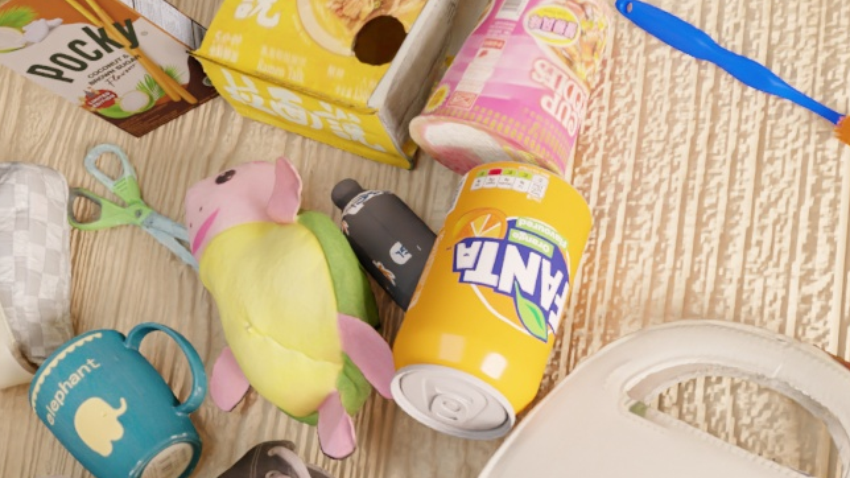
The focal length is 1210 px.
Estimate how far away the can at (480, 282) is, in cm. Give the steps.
Endpoints: (537, 166), (442, 434)
Real span ≈ 15.5 cm
Apparent span = √((537 − 442)² + (434 − 166)²) = 284 px
Distance from the camera = focal length × real span / apparent span = 1210 × 15.5 / 284 = 66.0 cm
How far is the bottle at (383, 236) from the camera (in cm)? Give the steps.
Endpoints: (335, 184), (421, 276)
Real span ≈ 7.8 cm
Apparent span = √((421 − 335)² + (276 − 184)²) = 126 px
Distance from the camera = focal length × real span / apparent span = 1210 × 7.8 / 126 = 74.9 cm
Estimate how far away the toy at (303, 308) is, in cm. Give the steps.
Endpoints: (283, 157), (325, 455)
Real span ≈ 18.8 cm
Apparent span = √((325 − 283)² + (455 − 157)²) = 301 px
Distance from the camera = focal length × real span / apparent span = 1210 × 18.8 / 301 = 75.6 cm
